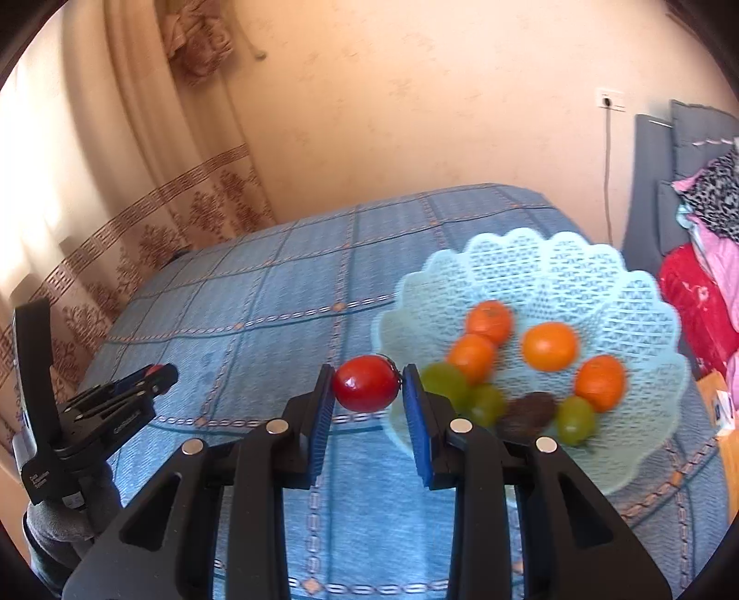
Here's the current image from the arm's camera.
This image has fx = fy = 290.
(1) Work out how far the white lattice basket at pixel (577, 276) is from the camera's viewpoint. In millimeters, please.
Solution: 193 mm
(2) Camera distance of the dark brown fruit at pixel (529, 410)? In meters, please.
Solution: 0.130 m
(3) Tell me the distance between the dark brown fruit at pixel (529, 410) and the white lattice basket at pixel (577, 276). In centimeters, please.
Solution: 13.6 cm
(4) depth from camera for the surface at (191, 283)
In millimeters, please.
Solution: 430 mm
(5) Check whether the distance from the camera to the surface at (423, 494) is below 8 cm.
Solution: no
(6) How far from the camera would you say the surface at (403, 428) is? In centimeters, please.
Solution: 13.8 cm
